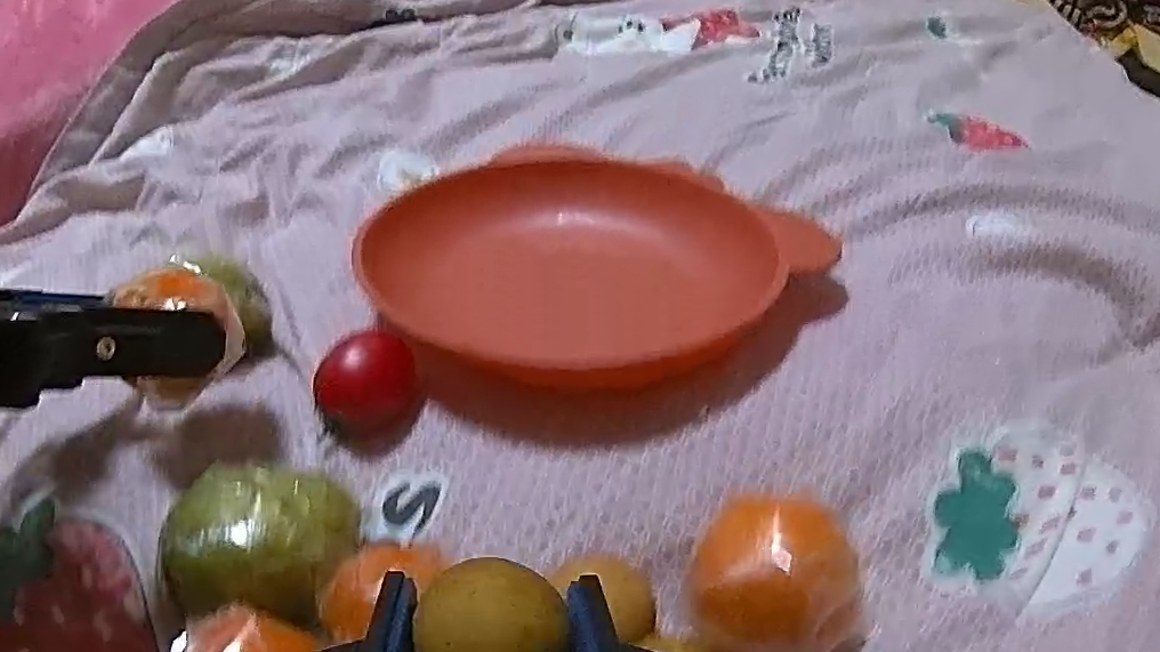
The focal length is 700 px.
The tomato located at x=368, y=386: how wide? 3.2 cm.
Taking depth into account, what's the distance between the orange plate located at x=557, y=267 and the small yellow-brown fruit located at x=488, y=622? 17.7 cm.
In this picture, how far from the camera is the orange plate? 25.5 cm.
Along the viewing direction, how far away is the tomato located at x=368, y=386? 20.5 cm.
